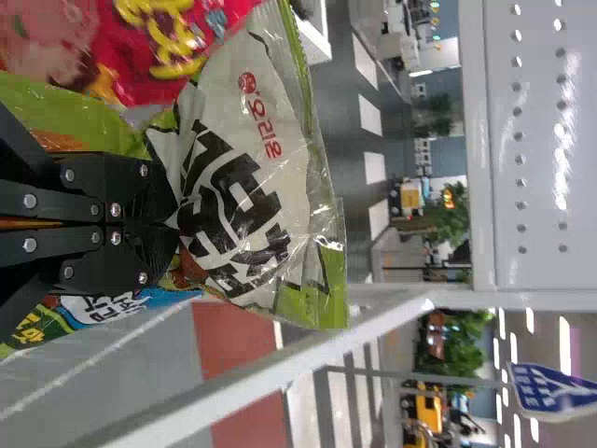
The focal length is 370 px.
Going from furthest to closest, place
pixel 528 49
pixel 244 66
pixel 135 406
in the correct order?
pixel 135 406 → pixel 528 49 → pixel 244 66

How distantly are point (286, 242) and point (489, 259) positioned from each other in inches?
6.79

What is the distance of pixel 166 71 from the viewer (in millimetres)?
275

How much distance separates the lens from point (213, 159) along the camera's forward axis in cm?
15.9

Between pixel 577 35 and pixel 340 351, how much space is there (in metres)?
0.245

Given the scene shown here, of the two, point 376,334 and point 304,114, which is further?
point 376,334

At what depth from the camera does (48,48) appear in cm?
26.1

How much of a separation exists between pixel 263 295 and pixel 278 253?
2.2 centimetres

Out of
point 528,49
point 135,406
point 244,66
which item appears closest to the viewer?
point 244,66

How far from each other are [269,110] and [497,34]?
0.595 ft

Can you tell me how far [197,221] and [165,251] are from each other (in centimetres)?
1.9

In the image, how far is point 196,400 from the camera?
0.172 m

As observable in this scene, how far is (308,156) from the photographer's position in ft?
0.535

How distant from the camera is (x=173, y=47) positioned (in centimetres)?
26.9

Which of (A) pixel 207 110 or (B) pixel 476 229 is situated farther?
(B) pixel 476 229

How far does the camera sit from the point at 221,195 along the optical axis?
0.523 feet

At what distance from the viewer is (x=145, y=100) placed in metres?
0.286

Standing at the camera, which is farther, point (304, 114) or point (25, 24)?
point (25, 24)

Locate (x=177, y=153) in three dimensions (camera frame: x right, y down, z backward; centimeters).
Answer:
(-5.7, -3.1, -16.8)

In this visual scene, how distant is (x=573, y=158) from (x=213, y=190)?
0.757ft

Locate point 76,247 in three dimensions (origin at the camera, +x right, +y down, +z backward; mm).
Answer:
(-71, 8, -115)

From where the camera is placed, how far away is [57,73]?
0.265m

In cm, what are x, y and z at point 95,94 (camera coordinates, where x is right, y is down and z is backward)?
(-15.5, -9.6, -27.4)
